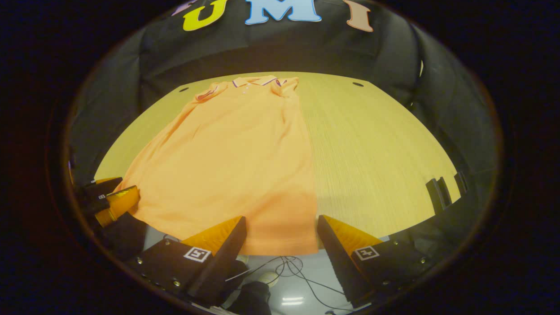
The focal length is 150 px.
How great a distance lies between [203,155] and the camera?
0.219m

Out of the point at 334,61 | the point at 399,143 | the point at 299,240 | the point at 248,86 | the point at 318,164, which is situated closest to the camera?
the point at 299,240

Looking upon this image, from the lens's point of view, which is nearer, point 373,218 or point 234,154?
point 373,218

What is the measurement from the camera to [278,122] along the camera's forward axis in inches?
10.91

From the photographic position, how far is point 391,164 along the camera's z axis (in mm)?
205

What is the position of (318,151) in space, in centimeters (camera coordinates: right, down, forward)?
(6.3, -1.1, 22.7)

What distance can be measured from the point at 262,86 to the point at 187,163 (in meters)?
0.377

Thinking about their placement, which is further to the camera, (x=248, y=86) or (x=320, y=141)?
(x=248, y=86)

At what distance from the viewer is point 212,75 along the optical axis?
60.8 centimetres

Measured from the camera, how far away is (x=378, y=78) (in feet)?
1.739

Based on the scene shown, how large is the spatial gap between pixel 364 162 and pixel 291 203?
0.144 metres

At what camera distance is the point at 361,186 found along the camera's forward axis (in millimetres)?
180

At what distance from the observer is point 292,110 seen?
30.8 cm

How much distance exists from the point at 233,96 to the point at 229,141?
0.233 metres

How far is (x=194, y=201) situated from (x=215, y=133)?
0.152m

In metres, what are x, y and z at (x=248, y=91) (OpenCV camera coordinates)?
(-0.098, -0.235, 0.399)

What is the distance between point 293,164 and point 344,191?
0.086m

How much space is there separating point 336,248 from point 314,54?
792 mm

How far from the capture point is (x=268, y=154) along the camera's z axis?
0.221 meters

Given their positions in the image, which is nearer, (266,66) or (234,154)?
(234,154)

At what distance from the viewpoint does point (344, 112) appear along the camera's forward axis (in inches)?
12.41

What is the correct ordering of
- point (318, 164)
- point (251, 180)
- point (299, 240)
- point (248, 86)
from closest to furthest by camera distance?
point (299, 240) < point (251, 180) < point (318, 164) < point (248, 86)

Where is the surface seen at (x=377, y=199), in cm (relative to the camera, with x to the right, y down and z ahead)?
(14.1, 6.8, 16.3)
